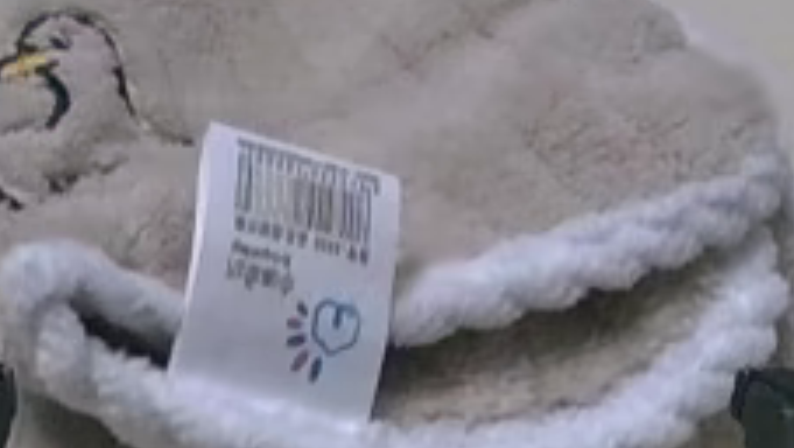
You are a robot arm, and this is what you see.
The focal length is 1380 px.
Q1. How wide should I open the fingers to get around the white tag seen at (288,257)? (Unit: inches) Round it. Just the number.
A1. 1

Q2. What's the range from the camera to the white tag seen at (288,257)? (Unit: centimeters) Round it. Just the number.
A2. 16

